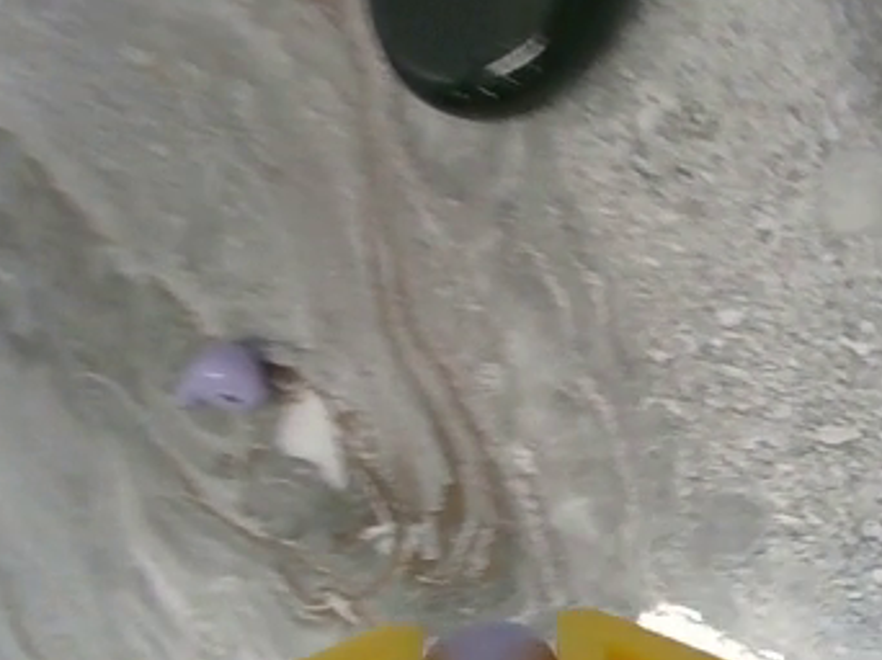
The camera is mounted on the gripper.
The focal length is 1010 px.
I need to know whether the small lilac earbud is narrow enough for fingers that open to 30 mm. Is it?
yes
Would the small lilac earbud have to shift to the right or to the left to be centred horizontally in the shot?
right
